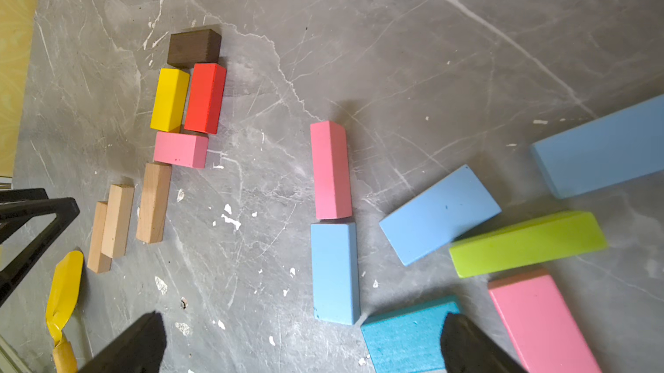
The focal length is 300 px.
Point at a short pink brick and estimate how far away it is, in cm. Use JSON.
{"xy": [181, 150], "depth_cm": 28.4}
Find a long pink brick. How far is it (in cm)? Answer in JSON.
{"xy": [332, 186], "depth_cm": 19.0}
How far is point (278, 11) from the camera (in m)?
0.260
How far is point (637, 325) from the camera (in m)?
0.137
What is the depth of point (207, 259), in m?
0.275
